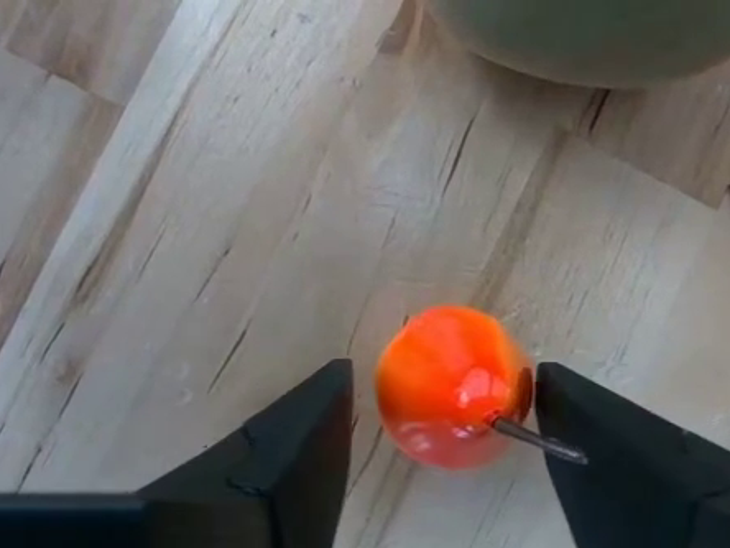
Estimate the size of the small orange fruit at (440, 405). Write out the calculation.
True span ≈ 3.0 cm
Edges: (408, 455), (497, 322)
Span in pixels = sqrt((497 - 408)^2 + (455 - 322)^2) = 160 px
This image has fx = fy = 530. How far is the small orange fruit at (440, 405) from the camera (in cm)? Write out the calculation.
Distance from the camera = focal length * true span / span in pixels = 530 * 3.0 / 160 = 9.9 cm
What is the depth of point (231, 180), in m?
0.119
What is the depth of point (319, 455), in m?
0.078
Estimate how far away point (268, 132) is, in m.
0.120
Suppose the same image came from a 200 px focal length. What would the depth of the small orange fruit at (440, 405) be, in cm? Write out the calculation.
Distance from the camera = focal length * true span / span in pixels = 200 * 3.0 / 160 = 3.8 cm
